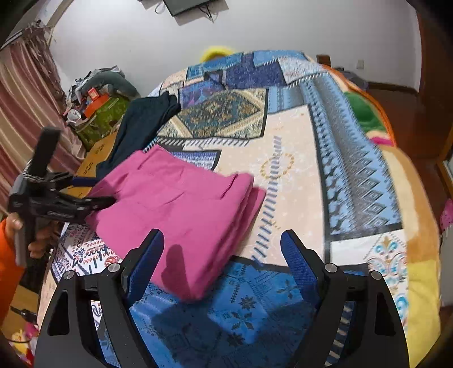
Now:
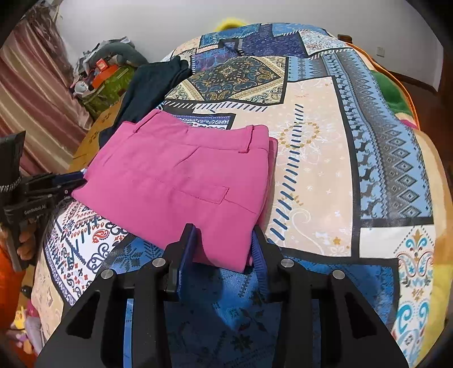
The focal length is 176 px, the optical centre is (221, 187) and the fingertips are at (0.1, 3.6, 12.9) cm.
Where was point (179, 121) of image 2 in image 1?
[174, 159]
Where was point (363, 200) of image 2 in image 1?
[332, 219]
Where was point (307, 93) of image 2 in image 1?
[284, 124]
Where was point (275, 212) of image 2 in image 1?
[257, 236]
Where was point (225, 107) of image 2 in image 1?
[211, 144]
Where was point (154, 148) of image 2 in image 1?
[151, 188]
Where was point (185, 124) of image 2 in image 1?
[180, 163]
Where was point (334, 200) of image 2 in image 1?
[307, 222]
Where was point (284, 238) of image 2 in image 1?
[265, 256]
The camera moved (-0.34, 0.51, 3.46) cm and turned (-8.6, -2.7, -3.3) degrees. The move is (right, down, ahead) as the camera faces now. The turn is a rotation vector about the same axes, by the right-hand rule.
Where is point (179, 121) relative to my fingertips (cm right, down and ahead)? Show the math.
Same point in image 1: (174, 159)
Lens distortion: small
Corrected for the turn = (174, 159) rotated by (8.6, 2.7, 3.3) degrees = (184, 129)
Disparity in y = 129 - 121 = 8 px, too small to triangulate
Depth by eye ≈ 22.5 cm
Right of the camera ≈ -5.7 cm
Down from the camera ≈ -9.2 cm
Offset = (right, down, depth) - fingertips = (-5.7, -9.2, 22.5) - (0.1, 3.6, 12.9) = (-5.8, -12.8, 9.6) cm
Between the fingers? no
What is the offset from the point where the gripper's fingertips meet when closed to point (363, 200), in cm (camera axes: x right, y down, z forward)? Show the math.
Same point in image 1: (332, 219)
Lens distortion: too large to triangulate
Depth by eye ≈ 11.1 cm
Right of the camera ≈ 12.0 cm
Down from the camera ≈ 1.1 cm
Offset = (right, down, depth) - fingertips = (12.0, 1.1, 11.1) - (0.1, 3.6, 12.9) = (11.9, -2.5, -1.8) cm
Between the fingers? no
